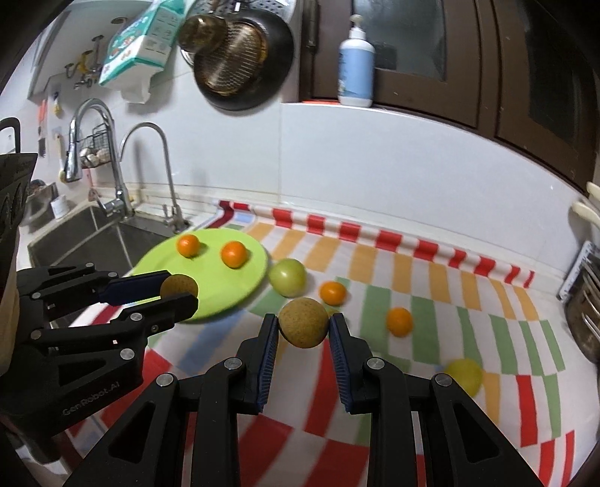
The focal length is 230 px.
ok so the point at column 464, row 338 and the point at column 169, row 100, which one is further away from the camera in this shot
the point at column 169, row 100
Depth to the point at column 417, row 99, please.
about 317 mm
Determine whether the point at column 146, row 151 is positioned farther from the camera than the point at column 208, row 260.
yes
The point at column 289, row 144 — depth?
about 392 mm
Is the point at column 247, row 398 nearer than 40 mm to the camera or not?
no
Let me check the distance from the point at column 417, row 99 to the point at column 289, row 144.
about 265 mm
